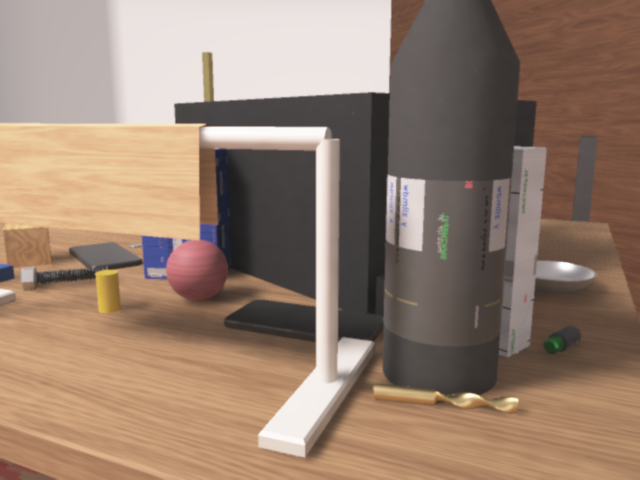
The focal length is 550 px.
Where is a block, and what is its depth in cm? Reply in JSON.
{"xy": [26, 245], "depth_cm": 74.1}
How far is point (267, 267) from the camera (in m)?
0.672
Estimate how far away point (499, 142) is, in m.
0.359
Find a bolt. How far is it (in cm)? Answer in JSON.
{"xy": [36, 278], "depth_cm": 64.1}
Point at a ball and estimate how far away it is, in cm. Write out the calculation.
Location: (197, 270)
Edge pixels: (175, 291), (218, 248)
Size in pixels = √((218 − 175)² + (291 − 248)²) = 61 px
Real size ≈ 6.4 cm
Depth = focal length × real size / size in pixels = 550 × 6.4 / 61 = 57.7 cm
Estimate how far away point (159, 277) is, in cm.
68.6
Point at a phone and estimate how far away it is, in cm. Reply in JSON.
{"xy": [300, 321], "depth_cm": 51.8}
